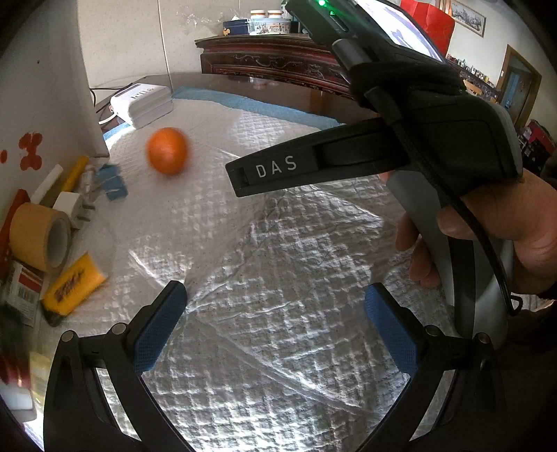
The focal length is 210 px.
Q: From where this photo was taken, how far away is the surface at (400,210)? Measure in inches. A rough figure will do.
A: Roughly 6 inches
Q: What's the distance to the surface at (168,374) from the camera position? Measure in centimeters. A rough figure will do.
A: Roughly 8 centimeters
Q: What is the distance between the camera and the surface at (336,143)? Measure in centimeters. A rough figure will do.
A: Roughly 7 centimeters
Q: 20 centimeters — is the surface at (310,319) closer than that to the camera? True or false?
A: True
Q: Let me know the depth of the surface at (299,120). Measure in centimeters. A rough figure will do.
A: Roughly 22 centimeters
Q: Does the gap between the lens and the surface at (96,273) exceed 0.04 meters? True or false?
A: True
